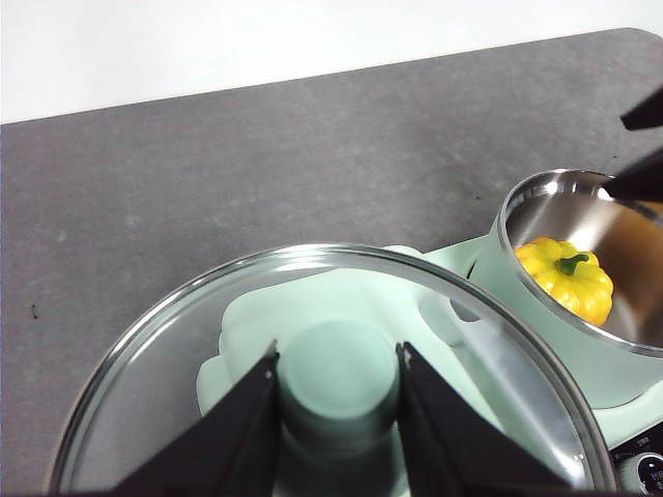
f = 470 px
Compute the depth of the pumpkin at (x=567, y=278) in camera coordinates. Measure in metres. about 0.339 m
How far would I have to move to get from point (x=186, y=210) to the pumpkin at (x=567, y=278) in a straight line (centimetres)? about 35.9 cm
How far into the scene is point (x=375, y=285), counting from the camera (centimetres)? about 18.9 cm
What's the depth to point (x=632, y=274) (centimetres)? about 38.5 cm
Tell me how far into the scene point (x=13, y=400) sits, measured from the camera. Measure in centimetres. about 35.0 cm
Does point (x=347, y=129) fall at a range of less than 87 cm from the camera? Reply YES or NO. YES
